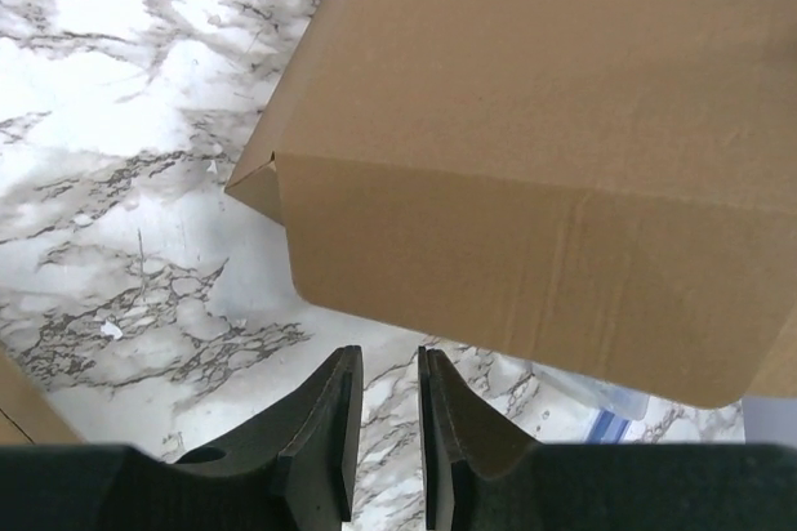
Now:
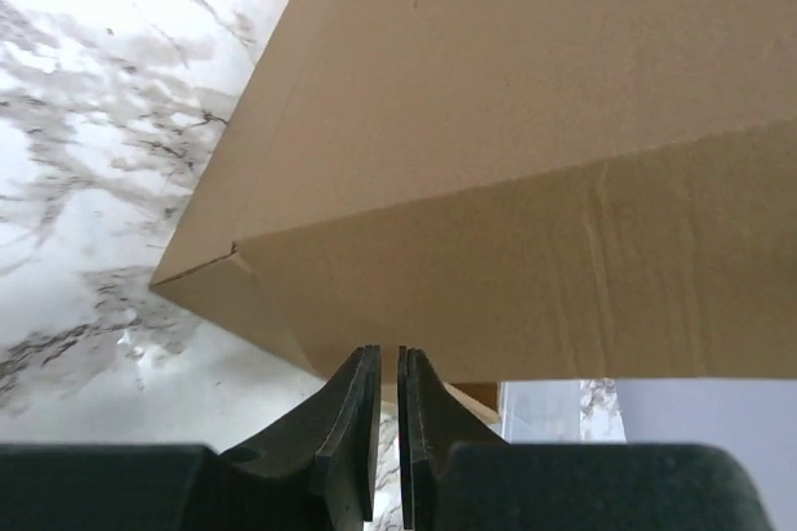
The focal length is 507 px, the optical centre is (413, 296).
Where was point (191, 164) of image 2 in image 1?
[276, 26]
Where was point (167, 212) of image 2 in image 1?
[252, 66]
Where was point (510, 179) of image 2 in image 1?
moved
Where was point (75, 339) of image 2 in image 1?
[173, 161]
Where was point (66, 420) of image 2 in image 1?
[164, 222]
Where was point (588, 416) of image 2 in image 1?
hidden
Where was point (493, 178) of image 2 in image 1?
moved
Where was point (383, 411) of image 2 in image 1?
hidden
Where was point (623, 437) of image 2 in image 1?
hidden
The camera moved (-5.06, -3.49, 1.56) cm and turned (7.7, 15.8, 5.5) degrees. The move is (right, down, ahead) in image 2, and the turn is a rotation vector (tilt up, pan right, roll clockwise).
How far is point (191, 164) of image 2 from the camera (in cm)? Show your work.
In image 1: (276, 26)
Lens distortion: small
Corrected for the turn = (276, 26) rotated by (-7.7, -15.8, -5.5) degrees = (99, 102)
Disparity in x = 99 - 191 = -92 px
Pixels from centre = 99 - 413 = -314 px
Depth = (focal length * move right - pixels from centre * move ahead) / disparity = (507 * (-5.06) - (-314) * 1.56) / (-92) = (-2565.42 - (-489.84)) / (-92) = -2075.58 / (-92) = 22.6 cm
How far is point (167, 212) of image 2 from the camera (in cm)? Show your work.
In image 1: (252, 66)
Lens distortion: small
Corrected for the turn = (252, 66) rotated by (-7.7, -15.8, -5.5) degrees = (71, 143)
Disparity in x = 71 - 167 = -96 px
Pixels from centre = 71 - 413 = -342 px
Depth = (focal length * move right - pixels from centre * move ahead) / disparity = (507 * (-5.06) - (-342) * 1.56) / (-96) = (-2565.42 - (-533.52)) / (-96) = -2031.9 / (-96) = 21.2 cm
